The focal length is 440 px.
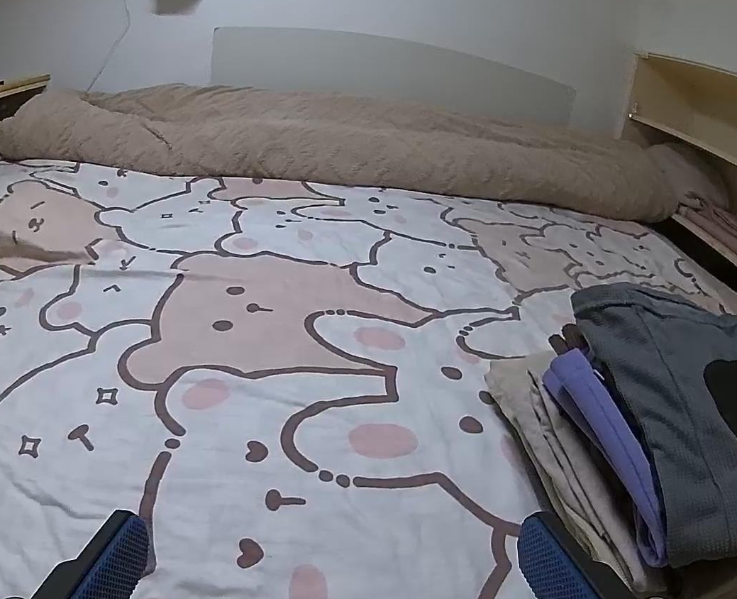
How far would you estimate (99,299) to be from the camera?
1.713 feet

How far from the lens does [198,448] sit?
1.091ft

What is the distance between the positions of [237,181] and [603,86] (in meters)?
1.28

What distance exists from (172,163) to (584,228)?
1.03m

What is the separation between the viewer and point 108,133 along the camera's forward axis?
34.51 inches

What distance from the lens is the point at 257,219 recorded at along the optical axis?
788 mm

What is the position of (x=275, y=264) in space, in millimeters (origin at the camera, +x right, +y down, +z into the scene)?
(-138, -55, 646)

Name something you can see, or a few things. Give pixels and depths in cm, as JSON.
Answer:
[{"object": "bear-print bedsheet", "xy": [261, 398], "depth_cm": 39.7}]

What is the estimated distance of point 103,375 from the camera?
39.4cm

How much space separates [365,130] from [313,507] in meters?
0.94

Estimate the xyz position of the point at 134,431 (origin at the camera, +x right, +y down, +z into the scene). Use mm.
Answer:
(-209, 111, 336)

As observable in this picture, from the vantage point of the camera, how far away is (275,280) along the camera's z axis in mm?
602

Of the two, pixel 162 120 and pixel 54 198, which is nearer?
pixel 54 198

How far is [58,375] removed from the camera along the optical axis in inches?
15.09

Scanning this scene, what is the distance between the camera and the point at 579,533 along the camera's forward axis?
25.9 centimetres

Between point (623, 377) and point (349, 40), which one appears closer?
point (623, 377)

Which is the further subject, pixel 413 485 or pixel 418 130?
pixel 418 130

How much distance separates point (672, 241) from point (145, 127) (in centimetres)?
155.1
